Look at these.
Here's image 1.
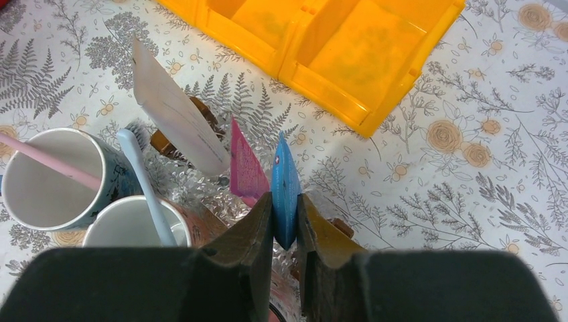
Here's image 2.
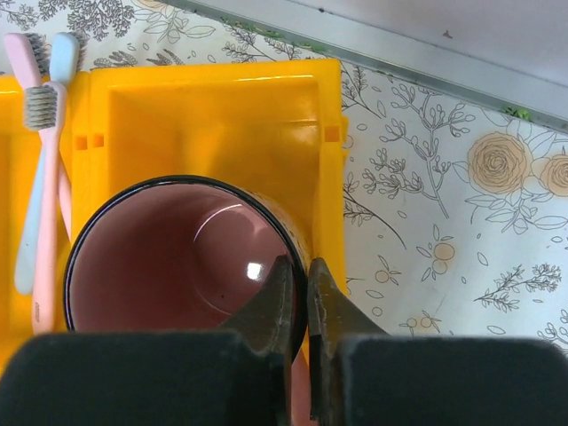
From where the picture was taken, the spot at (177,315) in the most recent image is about 175 millimeters away.
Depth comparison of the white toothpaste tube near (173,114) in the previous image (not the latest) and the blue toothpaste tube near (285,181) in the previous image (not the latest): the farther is the white toothpaste tube.
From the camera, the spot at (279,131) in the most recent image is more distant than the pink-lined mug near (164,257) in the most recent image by 76 millimeters.
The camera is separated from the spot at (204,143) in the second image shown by 259 millimeters.
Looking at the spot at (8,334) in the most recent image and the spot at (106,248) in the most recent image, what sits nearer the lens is the spot at (106,248) in the most recent image.
